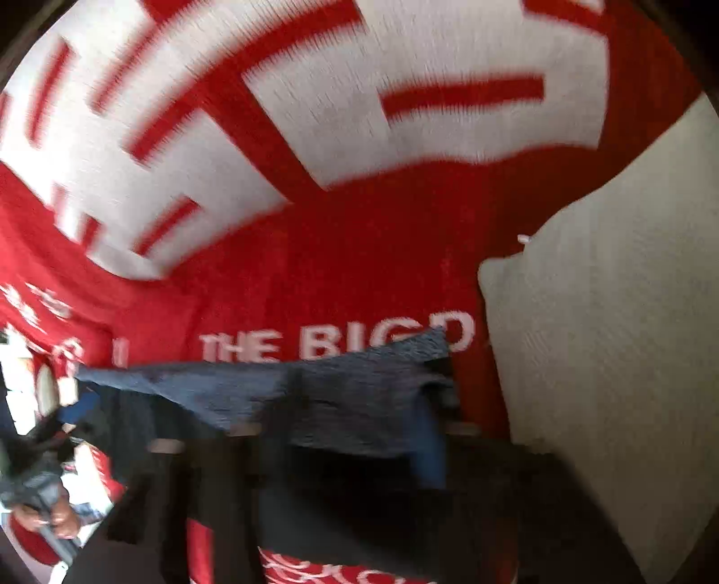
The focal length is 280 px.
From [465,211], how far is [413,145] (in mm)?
56

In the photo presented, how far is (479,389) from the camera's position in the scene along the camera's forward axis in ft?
0.502

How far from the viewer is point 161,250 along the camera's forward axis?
17.5 centimetres

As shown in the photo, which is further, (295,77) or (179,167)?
(179,167)

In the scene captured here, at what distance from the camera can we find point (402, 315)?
7.06 inches

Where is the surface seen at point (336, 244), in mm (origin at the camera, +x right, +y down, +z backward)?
(-11, -45, -194)

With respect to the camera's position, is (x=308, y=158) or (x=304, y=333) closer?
(x=308, y=158)

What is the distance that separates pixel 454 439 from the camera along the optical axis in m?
0.076

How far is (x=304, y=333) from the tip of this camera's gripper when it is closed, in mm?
87

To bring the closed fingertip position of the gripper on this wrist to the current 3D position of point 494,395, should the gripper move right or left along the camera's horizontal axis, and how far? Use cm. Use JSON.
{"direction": "right", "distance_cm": 8.6}

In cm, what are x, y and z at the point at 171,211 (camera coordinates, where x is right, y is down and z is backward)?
(-11.4, -6.1, -13.9)

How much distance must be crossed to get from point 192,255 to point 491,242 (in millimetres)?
217

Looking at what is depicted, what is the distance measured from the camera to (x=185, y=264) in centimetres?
20.3

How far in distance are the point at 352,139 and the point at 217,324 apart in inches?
8.22

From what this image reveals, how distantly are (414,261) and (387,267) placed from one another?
1.9cm

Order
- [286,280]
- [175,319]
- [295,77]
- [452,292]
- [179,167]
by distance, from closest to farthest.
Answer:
[295,77] < [179,167] < [452,292] < [286,280] < [175,319]

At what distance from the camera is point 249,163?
0.120m

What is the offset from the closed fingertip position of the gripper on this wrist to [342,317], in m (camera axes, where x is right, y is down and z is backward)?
(-0.008, -0.029, -0.066)

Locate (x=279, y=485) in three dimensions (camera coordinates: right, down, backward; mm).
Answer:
(-19, 47, -61)

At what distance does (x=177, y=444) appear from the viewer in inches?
2.78

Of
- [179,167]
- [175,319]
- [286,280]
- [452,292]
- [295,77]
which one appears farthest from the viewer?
[175,319]

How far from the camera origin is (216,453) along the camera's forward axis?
6.8 cm

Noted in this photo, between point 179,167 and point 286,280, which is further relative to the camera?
point 286,280

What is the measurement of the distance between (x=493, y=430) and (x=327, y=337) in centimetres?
13.1

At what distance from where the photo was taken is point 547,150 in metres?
0.108

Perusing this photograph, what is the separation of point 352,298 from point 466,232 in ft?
0.292

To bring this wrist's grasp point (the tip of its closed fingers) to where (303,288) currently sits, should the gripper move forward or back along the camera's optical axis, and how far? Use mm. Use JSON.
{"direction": "forward", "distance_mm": 80}
